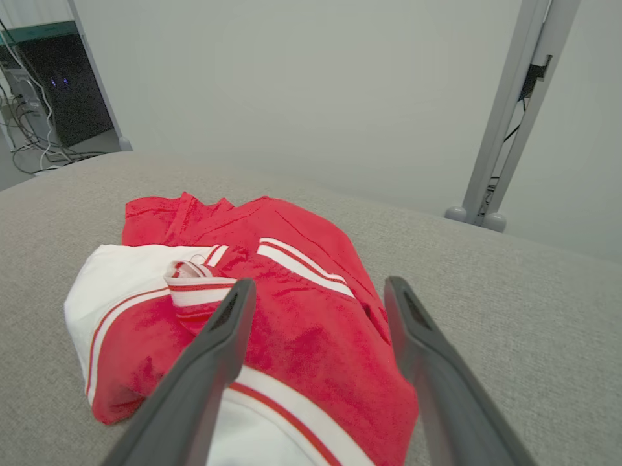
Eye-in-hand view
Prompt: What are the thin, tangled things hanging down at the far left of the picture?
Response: Cables

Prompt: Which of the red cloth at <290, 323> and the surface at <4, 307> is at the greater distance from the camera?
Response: the surface at <4, 307>

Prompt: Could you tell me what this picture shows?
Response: A crumpled red and white garment lies on a grey-beige surface in front of a pale partition, with two dark gripper fingers reaching in from the bottom edge.

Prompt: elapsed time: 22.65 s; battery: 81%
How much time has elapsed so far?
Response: 22.65 s

